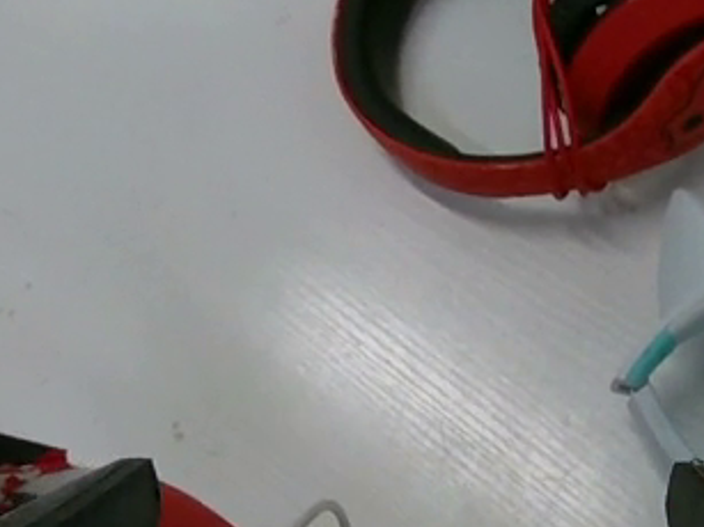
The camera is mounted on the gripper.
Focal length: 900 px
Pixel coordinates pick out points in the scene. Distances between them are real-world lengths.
Question: Could you work out the distance between point <49, 115> and point <434, 441>? Tell me briefly.
Answer: approx 27.6 cm

Question: What's the distance to point <225, 447> from the camera position? Tell me briefly.
Answer: Its depth is about 39.8 cm.

Question: distance from camera to point <393, 404>? Tell me briefly.
Answer: 38.0 cm.

